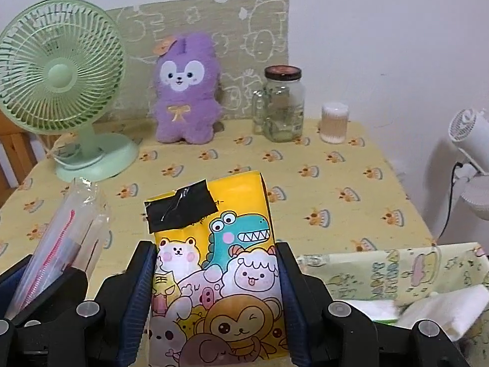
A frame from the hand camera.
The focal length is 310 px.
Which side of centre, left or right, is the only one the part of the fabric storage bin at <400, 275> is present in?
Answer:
Right
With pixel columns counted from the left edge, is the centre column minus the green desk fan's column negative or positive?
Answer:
Positive
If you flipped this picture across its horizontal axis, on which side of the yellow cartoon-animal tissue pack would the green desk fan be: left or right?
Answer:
Left
